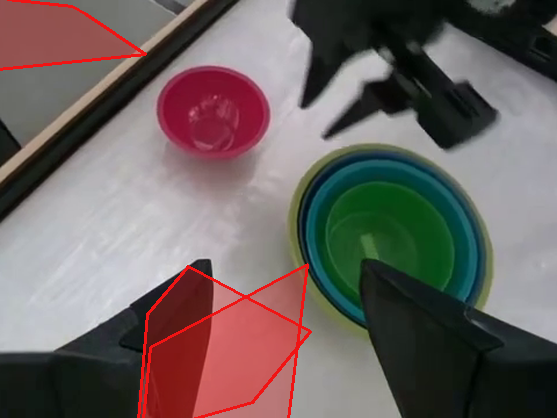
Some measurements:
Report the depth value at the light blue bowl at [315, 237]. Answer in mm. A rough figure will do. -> Depth: 338 millimetres.
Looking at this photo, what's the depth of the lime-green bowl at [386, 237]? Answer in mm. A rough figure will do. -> Roughly 405 millimetres from the viewpoint.
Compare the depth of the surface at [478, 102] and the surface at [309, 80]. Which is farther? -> Farther: the surface at [309, 80]
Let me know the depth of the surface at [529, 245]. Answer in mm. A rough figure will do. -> I'd estimate 473 millimetres.
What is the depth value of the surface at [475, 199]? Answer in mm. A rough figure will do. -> Around 486 millimetres.
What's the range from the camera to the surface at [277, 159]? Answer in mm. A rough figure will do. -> Around 465 millimetres.
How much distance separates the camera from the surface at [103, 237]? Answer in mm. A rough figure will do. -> About 374 millimetres.
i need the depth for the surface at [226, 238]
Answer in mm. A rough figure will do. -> The camera is 402 millimetres from the surface at [226, 238].
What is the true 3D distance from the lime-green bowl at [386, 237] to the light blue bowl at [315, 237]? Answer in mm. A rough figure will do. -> About 106 millimetres.
